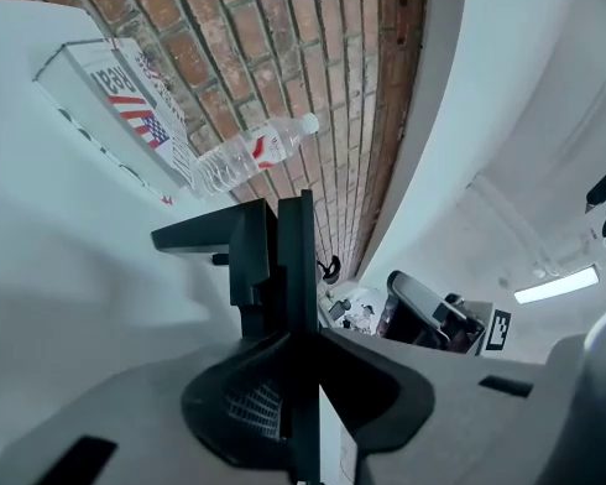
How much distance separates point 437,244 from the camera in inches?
77.86

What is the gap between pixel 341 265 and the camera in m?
1.97

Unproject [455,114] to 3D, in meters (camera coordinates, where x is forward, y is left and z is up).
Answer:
(0.465, -0.535, 0.442)

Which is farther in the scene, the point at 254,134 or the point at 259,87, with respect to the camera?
the point at 259,87

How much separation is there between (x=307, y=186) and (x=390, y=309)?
53.7 cm

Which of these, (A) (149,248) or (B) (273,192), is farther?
(B) (273,192)

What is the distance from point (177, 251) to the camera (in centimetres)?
12.9

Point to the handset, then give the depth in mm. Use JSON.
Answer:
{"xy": [294, 257], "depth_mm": 104}

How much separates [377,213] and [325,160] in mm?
779

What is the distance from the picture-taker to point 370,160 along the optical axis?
0.72 meters

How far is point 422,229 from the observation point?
1.70 meters

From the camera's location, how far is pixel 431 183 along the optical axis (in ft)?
2.87

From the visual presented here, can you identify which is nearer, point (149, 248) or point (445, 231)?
point (149, 248)

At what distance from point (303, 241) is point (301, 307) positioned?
36 mm

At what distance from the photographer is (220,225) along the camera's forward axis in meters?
0.11

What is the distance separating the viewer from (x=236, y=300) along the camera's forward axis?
0.329ft

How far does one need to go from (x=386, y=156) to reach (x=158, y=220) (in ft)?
2.83

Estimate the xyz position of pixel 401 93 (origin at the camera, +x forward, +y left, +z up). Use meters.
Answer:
(0.484, -0.333, 0.499)
